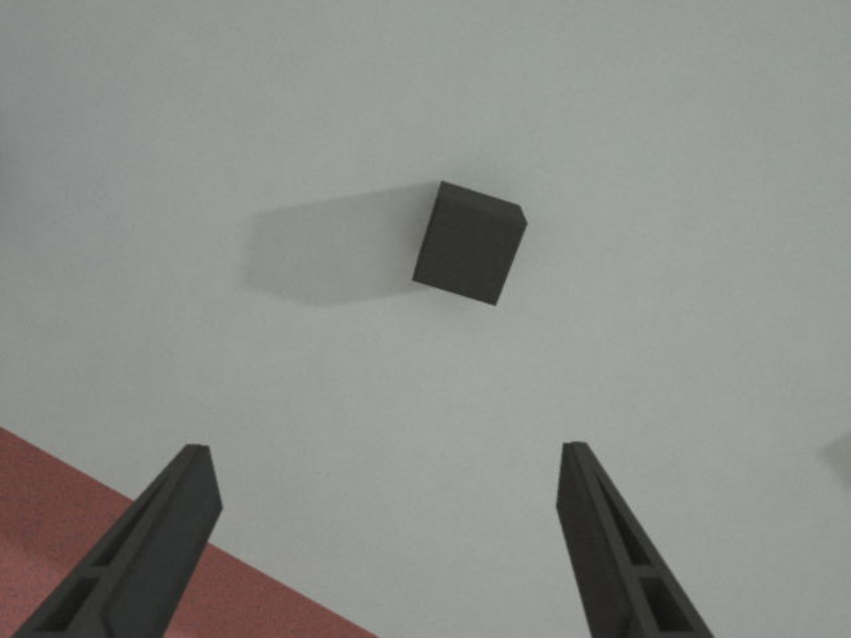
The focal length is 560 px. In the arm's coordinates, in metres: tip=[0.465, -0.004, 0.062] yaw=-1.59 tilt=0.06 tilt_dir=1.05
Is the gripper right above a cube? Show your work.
Cube: pixel (470, 243)
Spot straight below the gripper: (427, 265)
Offset right in the picture ≈ 0.018 m
Offset up in the picture ≈ 0.009 m
Picture right, in the arm's axes = (cos(yaw), sin(yaw)) = (cos(-1.59), sin(-1.59)) = (-0.019, -1.000)
Picture up, in the arm's axes = (-sin(yaw), cos(yaw)) = (1.000, -0.019)
Move = offset right × picture right + offset up × picture up = 0.018 × (-0.019, -1.000) + 0.009 × (1.000, -0.019) = (0.009, -0.018) m
New position = tip + move = (0.465, -0.004) + (0.009, -0.018) = (0.474, -0.022) m
Distance to move = √(0.009² + (-0.018)²) = 0.02012 m
Lined up (within 0.02 m)? 0.02012 ≥ 0.02, so no
